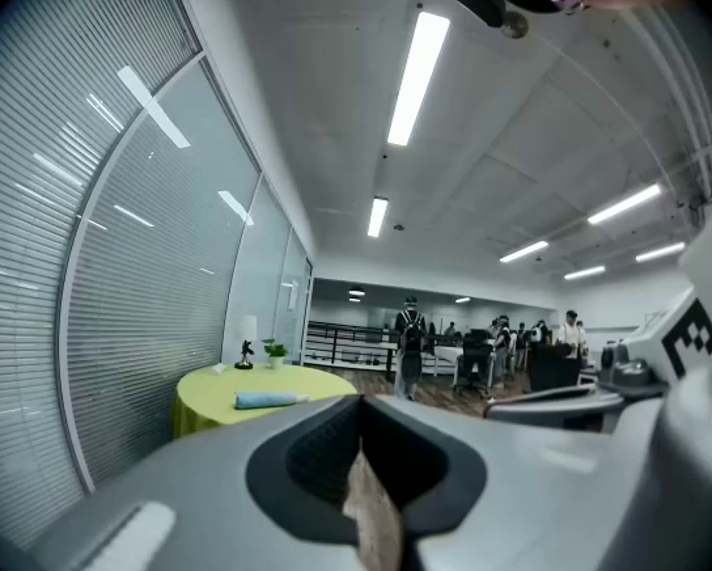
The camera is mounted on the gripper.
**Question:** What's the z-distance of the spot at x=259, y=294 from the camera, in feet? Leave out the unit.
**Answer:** 6.3

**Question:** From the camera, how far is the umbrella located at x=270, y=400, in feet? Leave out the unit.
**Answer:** 2.4

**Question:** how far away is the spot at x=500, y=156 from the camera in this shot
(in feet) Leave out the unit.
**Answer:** 7.7

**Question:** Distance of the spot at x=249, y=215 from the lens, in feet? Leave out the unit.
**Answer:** 5.0

